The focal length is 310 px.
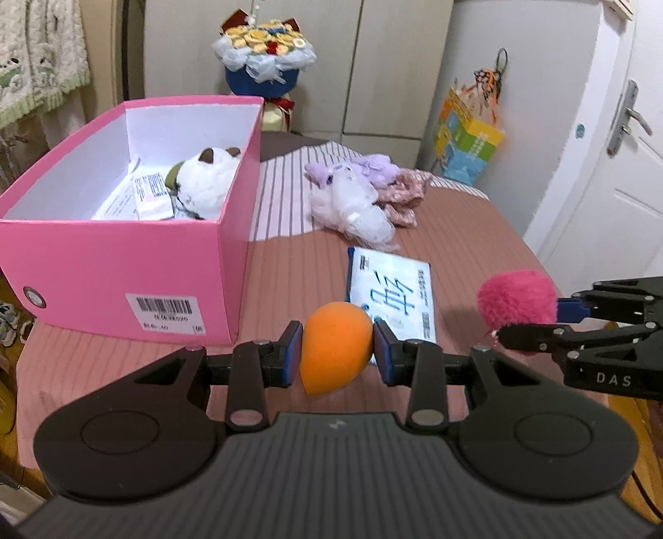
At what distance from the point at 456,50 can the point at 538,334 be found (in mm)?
1149

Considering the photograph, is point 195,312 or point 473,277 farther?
point 473,277

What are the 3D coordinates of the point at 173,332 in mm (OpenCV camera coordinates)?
(-111, 53, 187)

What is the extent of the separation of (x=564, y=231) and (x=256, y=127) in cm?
82.0

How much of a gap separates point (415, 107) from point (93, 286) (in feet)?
3.884

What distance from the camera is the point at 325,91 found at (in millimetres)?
955

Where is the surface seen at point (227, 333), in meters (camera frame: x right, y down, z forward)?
(-0.072, 0.052, 0.194)

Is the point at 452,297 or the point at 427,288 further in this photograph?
the point at 452,297

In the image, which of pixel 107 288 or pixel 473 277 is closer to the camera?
pixel 107 288

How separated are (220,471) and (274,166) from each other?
430 mm

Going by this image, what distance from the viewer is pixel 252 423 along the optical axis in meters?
0.057

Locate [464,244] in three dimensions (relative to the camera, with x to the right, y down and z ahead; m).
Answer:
(0.161, -0.014, 0.363)

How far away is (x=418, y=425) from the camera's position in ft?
0.183

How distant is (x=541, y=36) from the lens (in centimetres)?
50.8

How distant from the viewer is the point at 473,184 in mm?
875

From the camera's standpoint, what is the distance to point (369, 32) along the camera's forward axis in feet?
2.753

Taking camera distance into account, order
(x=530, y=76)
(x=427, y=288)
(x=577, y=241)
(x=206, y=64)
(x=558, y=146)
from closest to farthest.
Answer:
(x=427, y=288)
(x=558, y=146)
(x=530, y=76)
(x=577, y=241)
(x=206, y=64)

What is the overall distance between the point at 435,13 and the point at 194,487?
4.119 ft

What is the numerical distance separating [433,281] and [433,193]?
20.5 cm

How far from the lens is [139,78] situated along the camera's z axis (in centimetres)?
81.3

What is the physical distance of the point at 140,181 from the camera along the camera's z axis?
0.315m

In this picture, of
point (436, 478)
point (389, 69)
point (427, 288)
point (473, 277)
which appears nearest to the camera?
point (436, 478)

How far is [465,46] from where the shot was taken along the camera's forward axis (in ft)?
2.764
